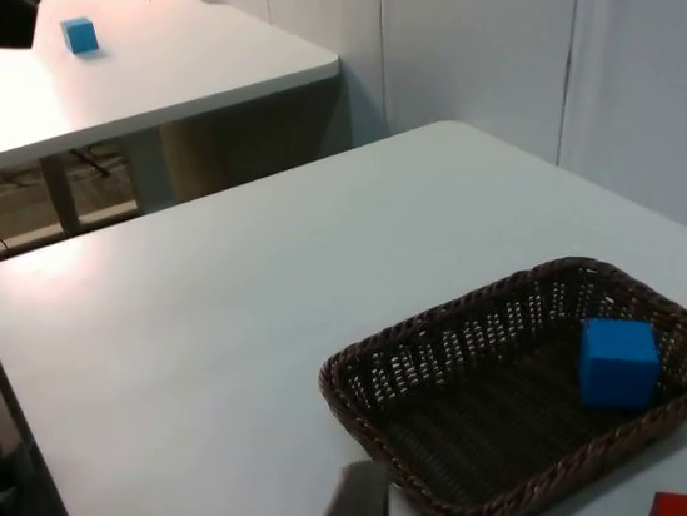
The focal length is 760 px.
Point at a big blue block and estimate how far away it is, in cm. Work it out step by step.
Position in the image: (620, 365)
Edge pixels: (620, 321), (620, 407)
Size in pixels = 407 - 321 = 86 px
True size ≈ 6.8 cm
Depth = focal length * true size / size in pixels = 760 * 6.8 / 86 = 60.1 cm
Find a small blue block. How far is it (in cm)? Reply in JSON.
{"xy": [78, 30], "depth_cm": 141.7}
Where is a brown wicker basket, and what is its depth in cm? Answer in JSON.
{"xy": [459, 396], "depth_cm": 63.1}
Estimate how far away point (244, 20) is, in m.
1.567
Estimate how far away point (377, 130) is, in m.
1.322
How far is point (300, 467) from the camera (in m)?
0.588
